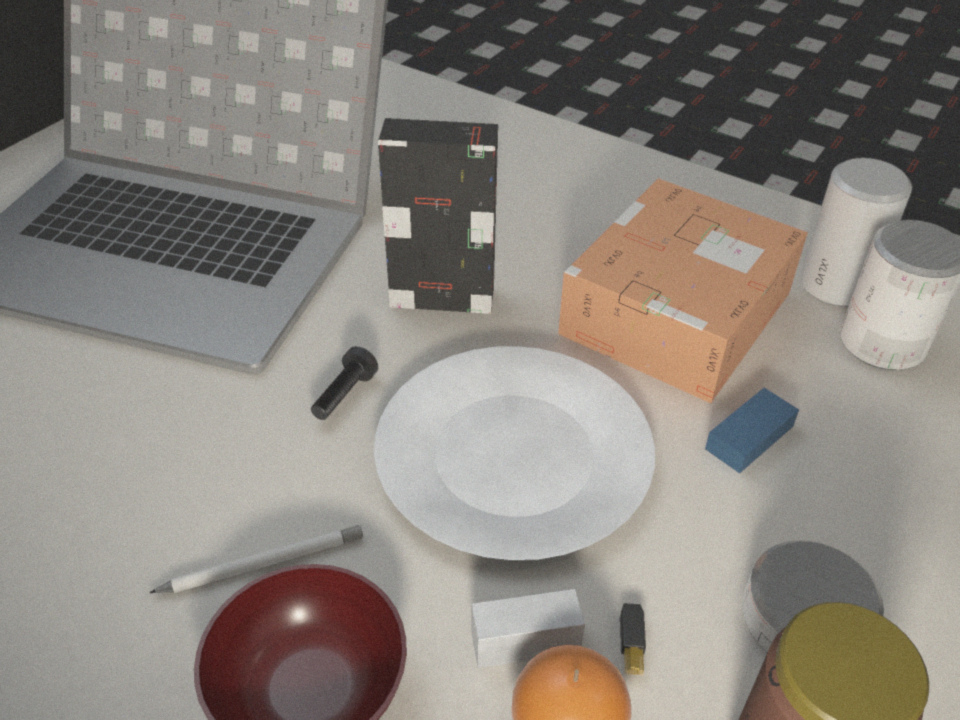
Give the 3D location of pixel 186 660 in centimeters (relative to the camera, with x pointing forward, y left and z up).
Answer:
(62.2, 19.1, -19.5)

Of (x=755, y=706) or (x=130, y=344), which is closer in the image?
(x=755, y=706)

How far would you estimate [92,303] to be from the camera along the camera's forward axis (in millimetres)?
857

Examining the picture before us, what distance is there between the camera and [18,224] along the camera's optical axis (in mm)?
941

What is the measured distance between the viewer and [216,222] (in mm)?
947

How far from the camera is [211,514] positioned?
2.317ft

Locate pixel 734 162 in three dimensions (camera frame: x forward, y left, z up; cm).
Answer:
(266.0, -70.8, 54.9)

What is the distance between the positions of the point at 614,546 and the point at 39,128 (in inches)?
32.32

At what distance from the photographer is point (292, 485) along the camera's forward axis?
72.6 cm

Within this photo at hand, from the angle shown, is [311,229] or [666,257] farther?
[311,229]

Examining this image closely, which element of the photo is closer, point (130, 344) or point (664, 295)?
point (664, 295)

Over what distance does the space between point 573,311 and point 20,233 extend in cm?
54.3

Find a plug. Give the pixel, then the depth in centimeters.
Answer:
(632, 638), 62.3 centimeters

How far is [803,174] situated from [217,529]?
2.294 m

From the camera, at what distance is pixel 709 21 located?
3.303m

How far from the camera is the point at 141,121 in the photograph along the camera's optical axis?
99.3cm

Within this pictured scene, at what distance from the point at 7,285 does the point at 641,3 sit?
2.974 metres

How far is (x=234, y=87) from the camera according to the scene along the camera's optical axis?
0.956 meters

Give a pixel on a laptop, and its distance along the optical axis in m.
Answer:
[199,173], 0.992 m
